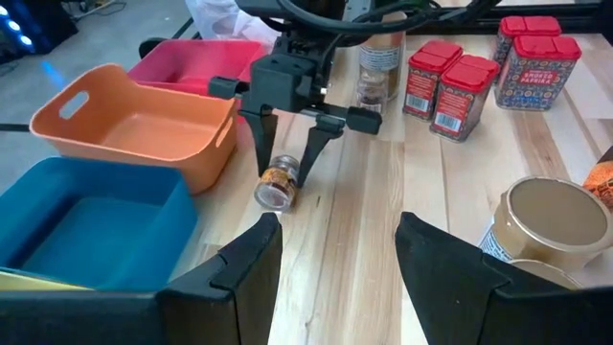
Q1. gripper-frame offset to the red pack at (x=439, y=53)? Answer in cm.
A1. Right 15.3 cm, up 6.8 cm and forward 32.3 cm

